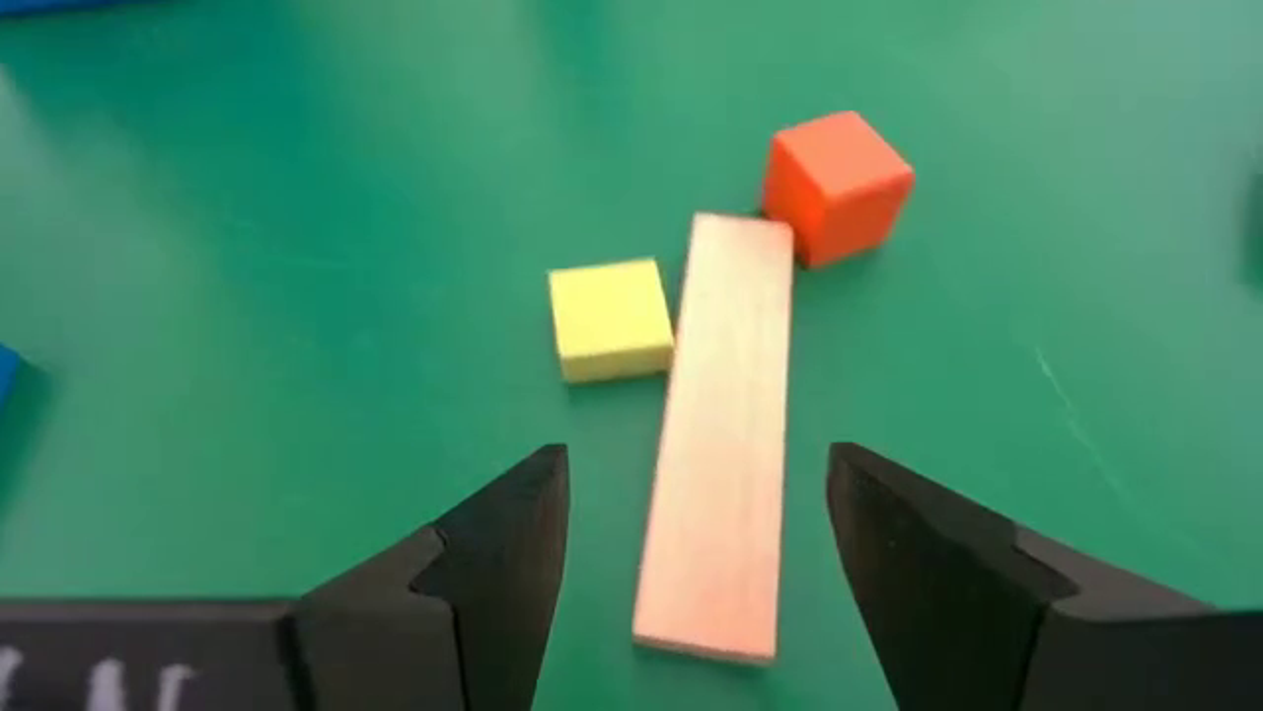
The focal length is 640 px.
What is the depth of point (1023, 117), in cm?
23.4
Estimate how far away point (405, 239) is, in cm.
20.5
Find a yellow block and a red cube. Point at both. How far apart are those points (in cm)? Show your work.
Yellow block: at (610, 315), depth ≈ 16.9 cm
Red cube: at (835, 186), depth ≈ 17.1 cm
Difference across the image ≈ 7.0 cm
Depth difference = 17.1 - 16.9 = 0.2 cm
Total distance = sqrt(difference across the image^2 + depth difference^2) = sqrt(7.0^2 + 0.2^2) = 7.0 cm
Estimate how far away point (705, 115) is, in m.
0.23
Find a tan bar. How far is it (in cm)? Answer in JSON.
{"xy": [721, 435], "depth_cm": 15.5}
